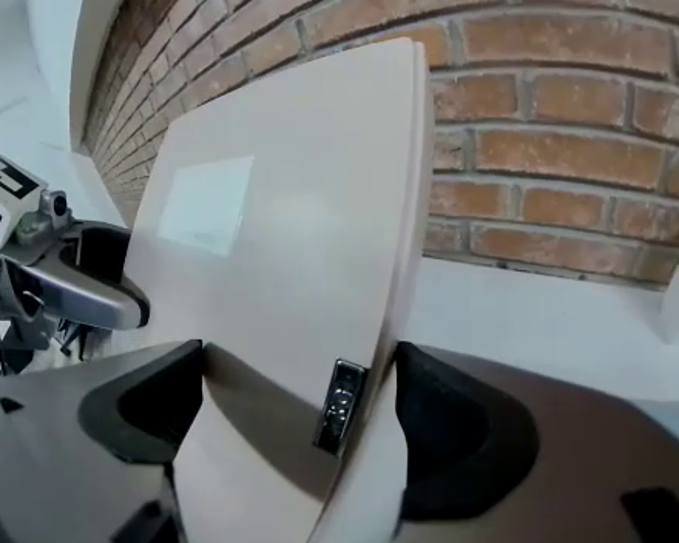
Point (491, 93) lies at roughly 182 mm from the camera.
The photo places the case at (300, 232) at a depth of 99 mm.
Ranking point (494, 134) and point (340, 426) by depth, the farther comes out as point (494, 134).
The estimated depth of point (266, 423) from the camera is 99 mm.
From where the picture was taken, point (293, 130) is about 101 mm away.
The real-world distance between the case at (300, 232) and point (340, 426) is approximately 82 mm.
